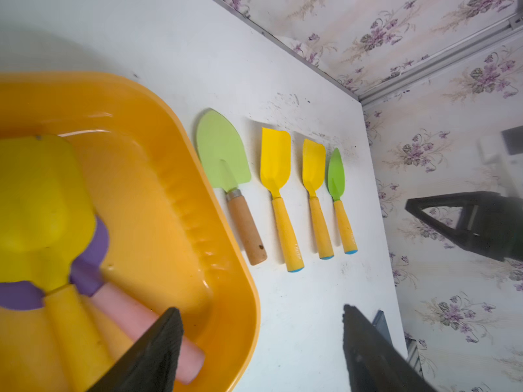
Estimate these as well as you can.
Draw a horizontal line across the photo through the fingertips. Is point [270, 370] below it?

yes

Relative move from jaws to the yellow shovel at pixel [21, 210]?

0.166 m left, 0.012 m up, 0.065 m forward

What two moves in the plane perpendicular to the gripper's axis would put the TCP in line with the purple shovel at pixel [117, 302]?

0.120 m left, 0.065 m down

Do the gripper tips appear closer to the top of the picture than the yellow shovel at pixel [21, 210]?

no

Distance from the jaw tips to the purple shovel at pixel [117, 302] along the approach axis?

0.058 m

